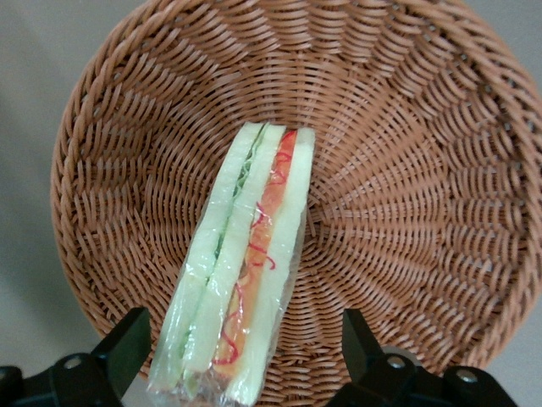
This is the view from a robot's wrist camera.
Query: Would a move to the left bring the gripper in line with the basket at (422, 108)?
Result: Nope
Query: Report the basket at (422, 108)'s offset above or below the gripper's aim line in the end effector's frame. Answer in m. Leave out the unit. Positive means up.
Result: 0.106
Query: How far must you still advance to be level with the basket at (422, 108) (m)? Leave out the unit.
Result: 0.057
